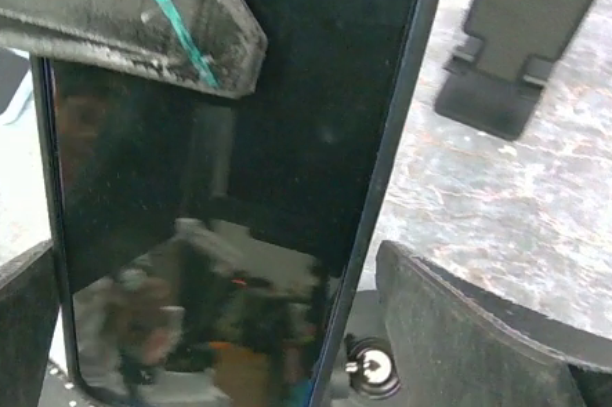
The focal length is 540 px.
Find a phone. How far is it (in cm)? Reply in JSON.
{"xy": [213, 218], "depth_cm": 12.5}
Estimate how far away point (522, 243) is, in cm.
38.8
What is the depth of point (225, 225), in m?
0.125
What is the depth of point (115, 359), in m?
0.156
